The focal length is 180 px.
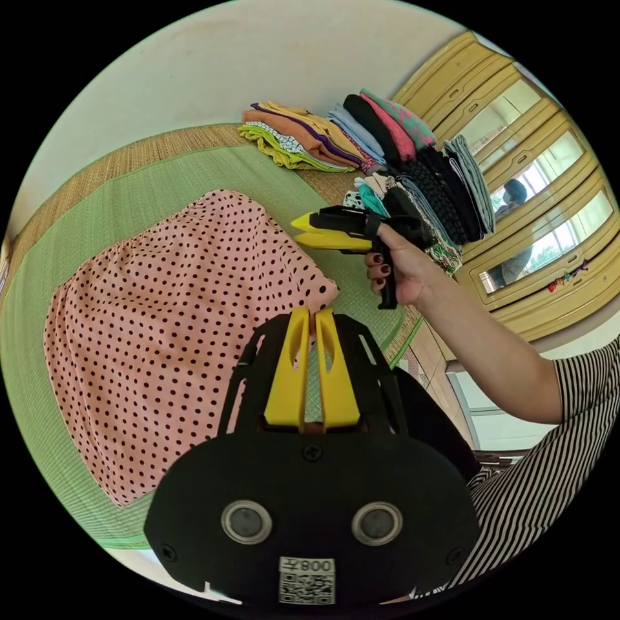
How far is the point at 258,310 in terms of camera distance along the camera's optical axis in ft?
0.879

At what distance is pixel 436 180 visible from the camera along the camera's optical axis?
0.486 meters

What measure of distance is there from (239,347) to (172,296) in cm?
12.9

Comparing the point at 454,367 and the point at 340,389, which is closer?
the point at 340,389

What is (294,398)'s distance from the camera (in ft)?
0.228

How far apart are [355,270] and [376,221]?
0.612 feet

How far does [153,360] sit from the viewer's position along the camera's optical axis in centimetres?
18.3

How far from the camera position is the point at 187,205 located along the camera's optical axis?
0.892 feet

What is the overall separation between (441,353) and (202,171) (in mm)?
1900

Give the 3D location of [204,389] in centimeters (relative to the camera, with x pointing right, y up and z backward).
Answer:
(-14.3, -9.5, -20.4)

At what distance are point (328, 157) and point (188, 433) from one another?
2.397 feet

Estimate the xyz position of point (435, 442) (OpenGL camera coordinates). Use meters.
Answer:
(0.231, -0.235, -0.245)

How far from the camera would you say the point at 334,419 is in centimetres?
6.2

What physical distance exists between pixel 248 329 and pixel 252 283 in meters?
0.075

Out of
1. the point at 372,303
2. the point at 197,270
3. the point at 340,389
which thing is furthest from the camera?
the point at 372,303

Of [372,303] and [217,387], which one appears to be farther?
[372,303]

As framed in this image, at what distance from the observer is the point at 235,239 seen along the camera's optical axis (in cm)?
28.8

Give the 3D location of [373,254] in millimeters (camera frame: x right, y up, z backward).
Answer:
(83, 84, -232)

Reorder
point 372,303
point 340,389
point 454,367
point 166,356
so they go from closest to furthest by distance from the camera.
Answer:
point 340,389 → point 166,356 → point 372,303 → point 454,367

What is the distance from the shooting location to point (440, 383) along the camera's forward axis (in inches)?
49.95

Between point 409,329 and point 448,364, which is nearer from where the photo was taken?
point 409,329

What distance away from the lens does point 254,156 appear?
0.403 m

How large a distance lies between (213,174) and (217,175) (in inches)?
0.62
